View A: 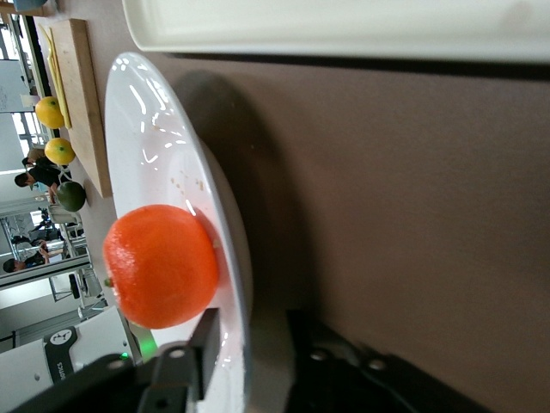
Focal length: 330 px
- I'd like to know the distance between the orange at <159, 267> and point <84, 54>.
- approximately 38.5 centimetres
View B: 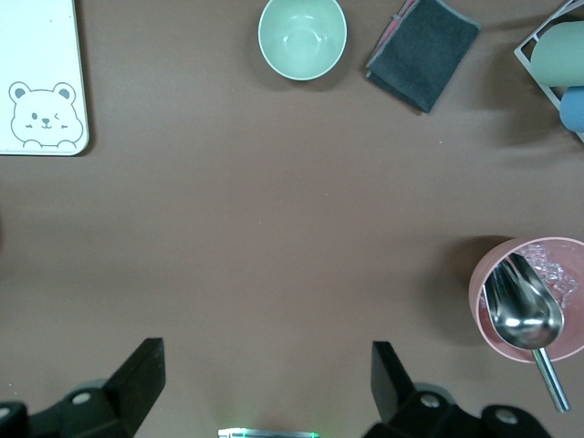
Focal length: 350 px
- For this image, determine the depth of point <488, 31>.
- approximately 51.6 centimetres
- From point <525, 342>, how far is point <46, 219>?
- approximately 79.1 centimetres
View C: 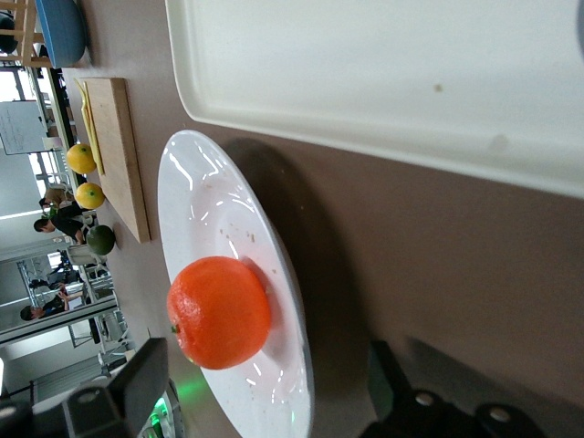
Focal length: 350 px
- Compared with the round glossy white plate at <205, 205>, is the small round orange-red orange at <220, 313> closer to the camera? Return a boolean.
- true
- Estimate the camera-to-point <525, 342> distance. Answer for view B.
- approximately 52.8 centimetres
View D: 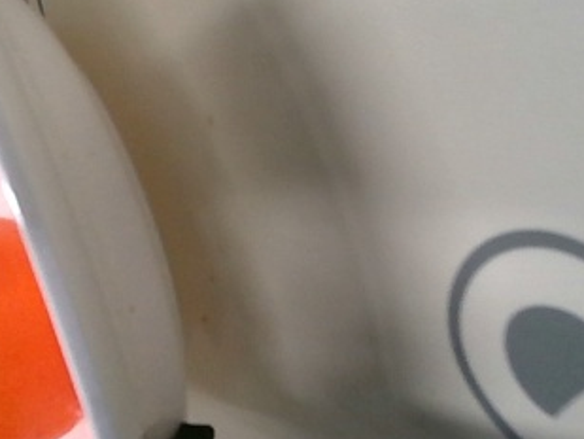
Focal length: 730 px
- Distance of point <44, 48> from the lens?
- approximately 13.5 centimetres
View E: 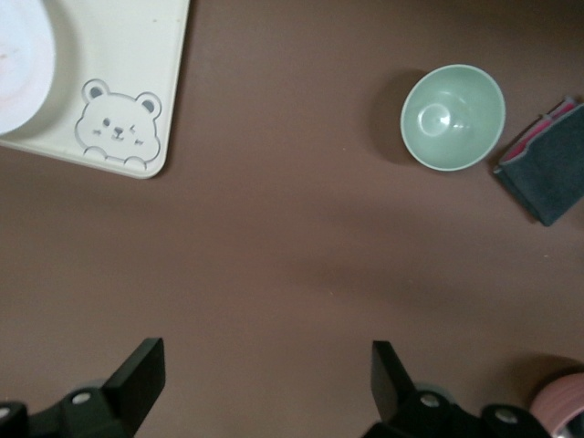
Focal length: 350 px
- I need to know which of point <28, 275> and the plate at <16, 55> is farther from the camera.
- point <28, 275>
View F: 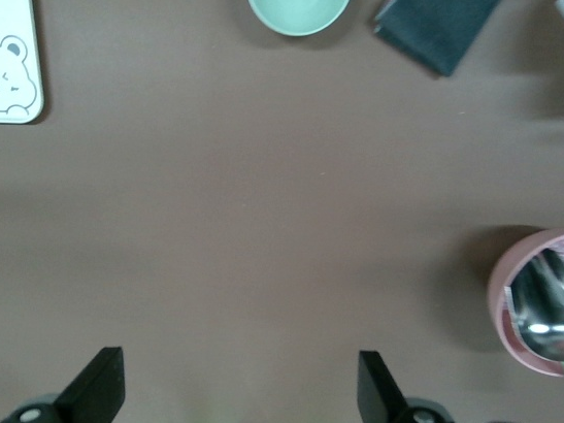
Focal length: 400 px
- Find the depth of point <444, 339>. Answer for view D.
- approximately 11.2 centimetres
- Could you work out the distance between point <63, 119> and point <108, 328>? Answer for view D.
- approximately 4.1 centimetres
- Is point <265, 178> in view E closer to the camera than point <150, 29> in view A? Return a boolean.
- false
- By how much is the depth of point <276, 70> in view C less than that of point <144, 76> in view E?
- 26.8 centimetres
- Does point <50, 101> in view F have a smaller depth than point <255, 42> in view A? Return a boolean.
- false
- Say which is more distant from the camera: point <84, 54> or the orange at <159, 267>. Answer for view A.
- point <84, 54>
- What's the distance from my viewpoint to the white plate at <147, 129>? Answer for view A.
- approximately 22.6 centimetres
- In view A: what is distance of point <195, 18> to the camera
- approximately 17.4 centimetres
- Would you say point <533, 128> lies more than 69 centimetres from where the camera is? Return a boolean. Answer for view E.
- false
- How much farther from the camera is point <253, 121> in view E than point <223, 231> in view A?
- 34.1 centimetres
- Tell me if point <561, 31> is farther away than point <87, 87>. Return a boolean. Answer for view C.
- false
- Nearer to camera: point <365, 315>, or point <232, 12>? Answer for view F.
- point <232, 12>
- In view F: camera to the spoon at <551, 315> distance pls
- approximately 52.1 centimetres
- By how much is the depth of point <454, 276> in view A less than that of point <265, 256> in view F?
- 48.9 centimetres
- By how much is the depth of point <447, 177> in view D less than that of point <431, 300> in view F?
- 48.9 centimetres
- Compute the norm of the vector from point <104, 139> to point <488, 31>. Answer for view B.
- approximately 61.1 centimetres
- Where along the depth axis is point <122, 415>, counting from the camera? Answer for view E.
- approximately 11.4 centimetres
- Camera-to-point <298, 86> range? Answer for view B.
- approximately 53.8 centimetres
